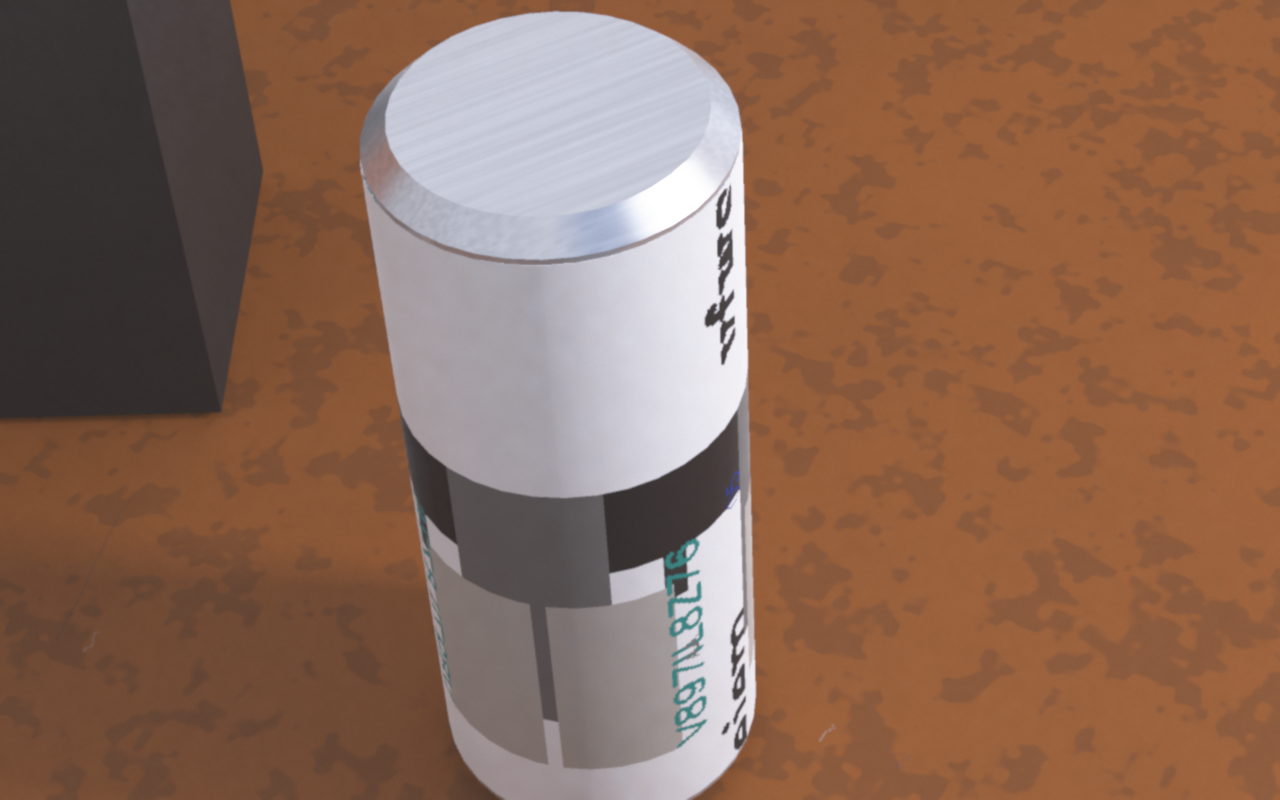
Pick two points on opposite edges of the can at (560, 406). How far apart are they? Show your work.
True size ≈ 5.2 cm
Endpoints: (400, 411), (748, 402)
Size in pixels = √((748 - 400)² + (411 - 402)²) = 348 px
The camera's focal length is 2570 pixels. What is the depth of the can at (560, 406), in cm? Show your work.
Distance from the camera = focal length · true size / size in pixels = 2570 · 5.2 / 348 = 38.4 cm
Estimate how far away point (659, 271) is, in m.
0.345
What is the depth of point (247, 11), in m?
0.599
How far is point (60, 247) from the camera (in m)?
0.472
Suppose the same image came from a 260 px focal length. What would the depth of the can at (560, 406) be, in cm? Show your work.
Distance from the camera = focal length · true size / size in pixels = 260 · 5.2 / 348 = 3.9 cm
